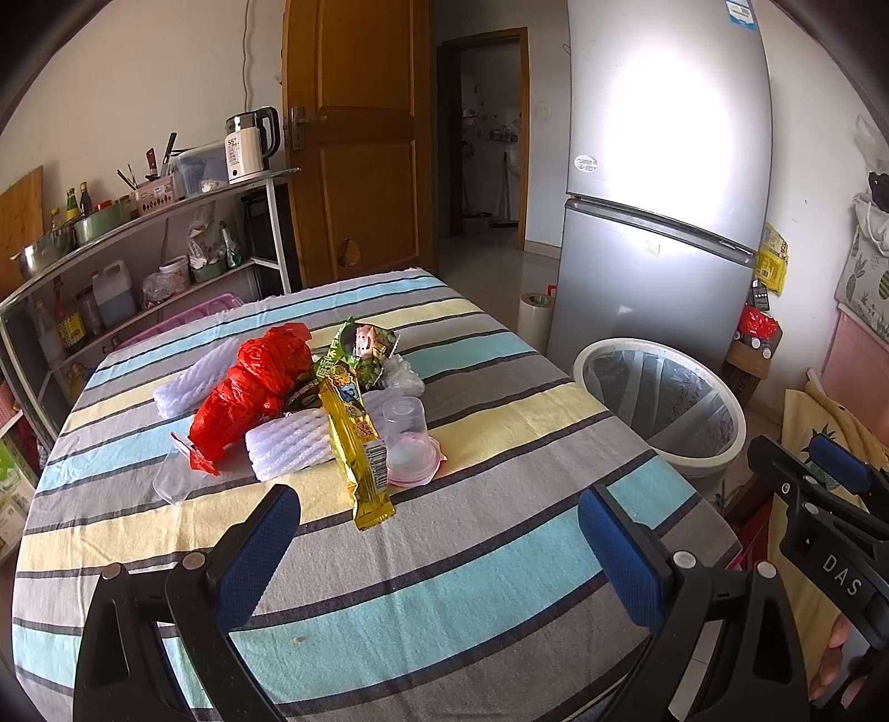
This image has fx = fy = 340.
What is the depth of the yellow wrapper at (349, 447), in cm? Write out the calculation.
True size ≈ 2.9 cm
Edge pixels: (332, 453), (379, 438)
Size in the image = √((379 − 332)² + (453 − 438)²) = 49 px
Depth = focal length × true size ÷ size in the image = 340 × 2.9 ÷ 49 = 20.1 cm
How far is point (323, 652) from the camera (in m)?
0.120
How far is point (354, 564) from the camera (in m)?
0.162
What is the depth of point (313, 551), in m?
0.167
